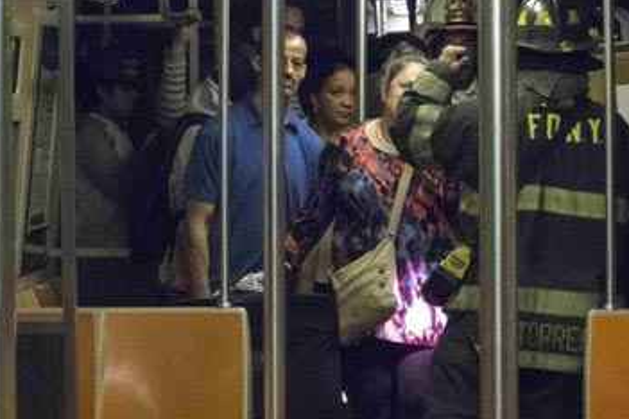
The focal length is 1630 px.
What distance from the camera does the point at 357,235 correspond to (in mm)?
4505

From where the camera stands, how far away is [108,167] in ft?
19.8

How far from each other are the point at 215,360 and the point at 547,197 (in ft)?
3.49

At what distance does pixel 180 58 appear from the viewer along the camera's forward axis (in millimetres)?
6330

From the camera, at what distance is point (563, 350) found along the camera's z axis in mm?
3894

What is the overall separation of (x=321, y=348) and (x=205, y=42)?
93.2 inches

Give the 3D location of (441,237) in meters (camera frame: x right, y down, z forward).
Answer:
(0.35, 0.08, 4.47)

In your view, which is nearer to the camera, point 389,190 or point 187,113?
point 389,190

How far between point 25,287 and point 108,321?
656 mm

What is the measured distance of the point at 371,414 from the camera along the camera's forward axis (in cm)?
482

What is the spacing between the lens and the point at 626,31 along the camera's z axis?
6.46 metres

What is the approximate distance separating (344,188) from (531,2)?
0.91 meters

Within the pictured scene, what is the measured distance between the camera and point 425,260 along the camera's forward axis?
4502 millimetres

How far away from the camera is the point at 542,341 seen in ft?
12.8

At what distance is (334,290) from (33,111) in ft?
3.17

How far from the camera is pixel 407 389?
465cm

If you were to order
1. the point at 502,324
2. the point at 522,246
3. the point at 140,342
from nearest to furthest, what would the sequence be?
the point at 502,324 < the point at 522,246 < the point at 140,342

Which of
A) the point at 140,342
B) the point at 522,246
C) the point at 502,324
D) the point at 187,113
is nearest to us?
the point at 502,324

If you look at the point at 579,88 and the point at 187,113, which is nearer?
the point at 579,88

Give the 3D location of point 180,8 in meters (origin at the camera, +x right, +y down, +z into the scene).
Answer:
(-0.61, -0.92, 7.40)

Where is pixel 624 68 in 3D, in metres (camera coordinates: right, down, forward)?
(1.10, -0.50, 5.70)

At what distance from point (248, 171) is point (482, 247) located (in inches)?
143

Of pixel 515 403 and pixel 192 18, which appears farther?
pixel 192 18
